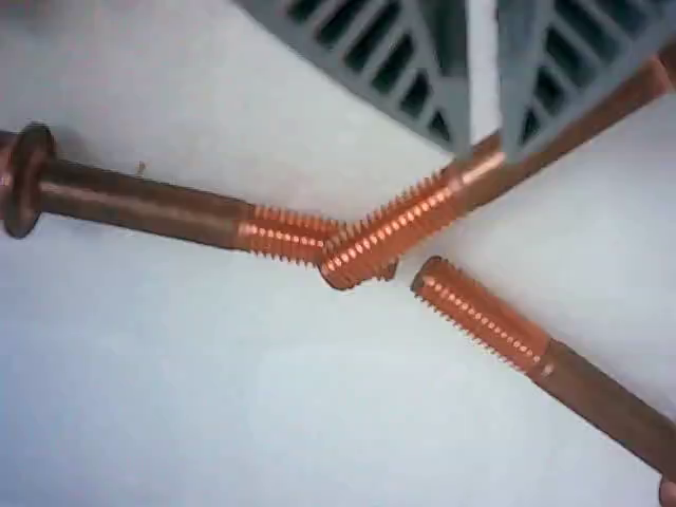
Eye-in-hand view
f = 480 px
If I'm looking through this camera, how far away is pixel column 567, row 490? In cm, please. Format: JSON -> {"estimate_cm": 16.5}
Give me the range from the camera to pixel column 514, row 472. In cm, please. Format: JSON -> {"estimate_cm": 16.5}
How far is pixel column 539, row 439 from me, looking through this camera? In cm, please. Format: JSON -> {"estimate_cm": 17.1}
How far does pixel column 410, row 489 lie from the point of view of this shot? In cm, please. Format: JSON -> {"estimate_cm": 15.9}
